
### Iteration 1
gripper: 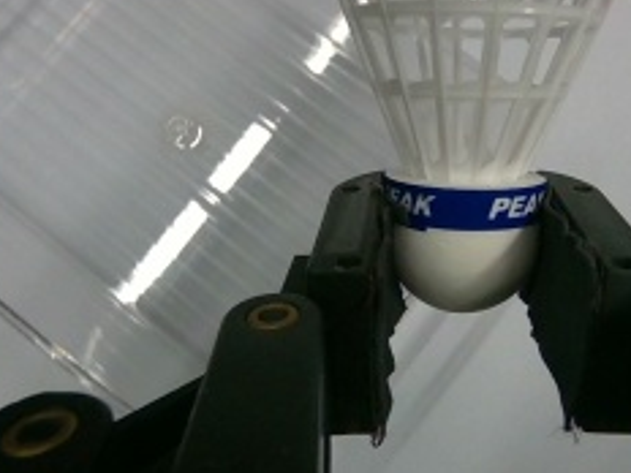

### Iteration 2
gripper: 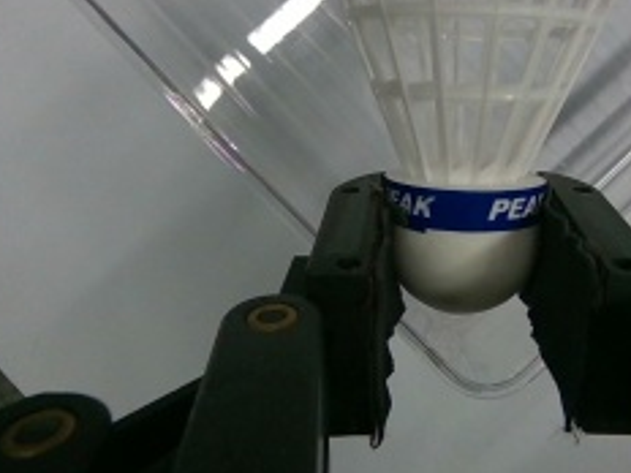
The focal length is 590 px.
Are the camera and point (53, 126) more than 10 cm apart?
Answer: Yes.
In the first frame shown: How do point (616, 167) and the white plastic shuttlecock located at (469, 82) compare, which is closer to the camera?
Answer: The white plastic shuttlecock located at (469, 82).
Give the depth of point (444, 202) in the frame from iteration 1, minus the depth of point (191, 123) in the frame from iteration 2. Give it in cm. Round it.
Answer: -10 cm.
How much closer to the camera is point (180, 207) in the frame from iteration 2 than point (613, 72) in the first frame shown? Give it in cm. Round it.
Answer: 6 cm.
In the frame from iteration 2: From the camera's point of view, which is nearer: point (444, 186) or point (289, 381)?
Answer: Point (289, 381).
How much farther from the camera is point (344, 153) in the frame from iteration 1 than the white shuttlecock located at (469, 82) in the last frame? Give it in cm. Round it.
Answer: 19 cm.
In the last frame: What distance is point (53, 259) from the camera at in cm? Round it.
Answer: 20 cm.
